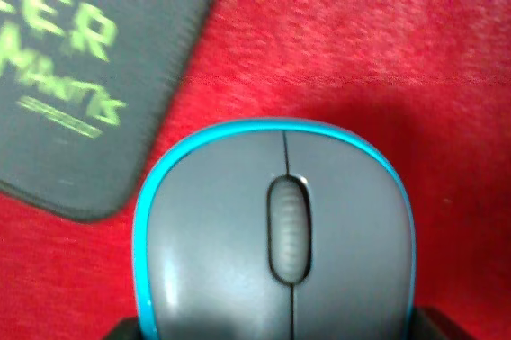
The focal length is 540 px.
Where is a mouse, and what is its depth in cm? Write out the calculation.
Pixel: (273, 229)
Edges: (133, 274), (414, 274)
Span in the image = 414 - 133 = 281 px
Physical span ≈ 5.1 cm
Depth = focal length * physical span / span in the image = 540 * 5.1 / 281 = 9.8 cm
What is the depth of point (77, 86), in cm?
16.7
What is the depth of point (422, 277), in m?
0.196
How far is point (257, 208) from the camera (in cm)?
9.4
